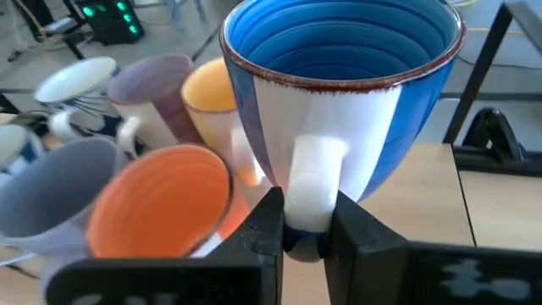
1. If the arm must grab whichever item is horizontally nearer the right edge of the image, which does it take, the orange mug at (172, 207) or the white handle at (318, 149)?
The white handle
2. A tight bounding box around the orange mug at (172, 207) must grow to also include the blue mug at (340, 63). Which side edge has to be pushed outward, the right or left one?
Right
